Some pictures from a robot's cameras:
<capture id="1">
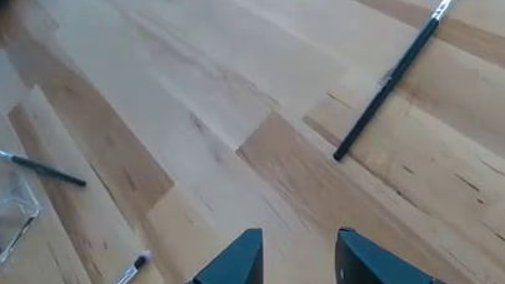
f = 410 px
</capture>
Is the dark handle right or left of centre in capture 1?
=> right
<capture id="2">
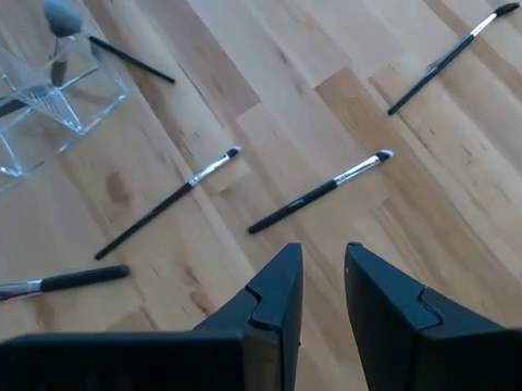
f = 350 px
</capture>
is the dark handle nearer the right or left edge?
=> left
